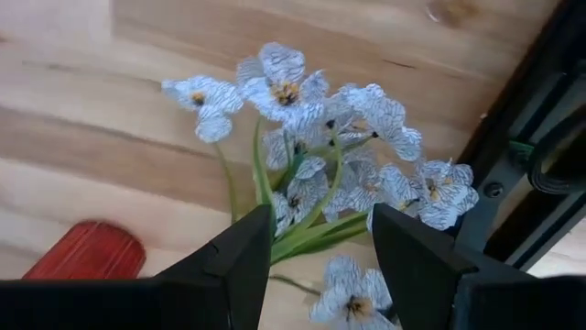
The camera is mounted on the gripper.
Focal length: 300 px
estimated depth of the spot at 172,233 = 22.8 centimetres
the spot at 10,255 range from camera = 25.7 centimetres
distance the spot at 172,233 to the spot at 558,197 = 25.1 centimetres
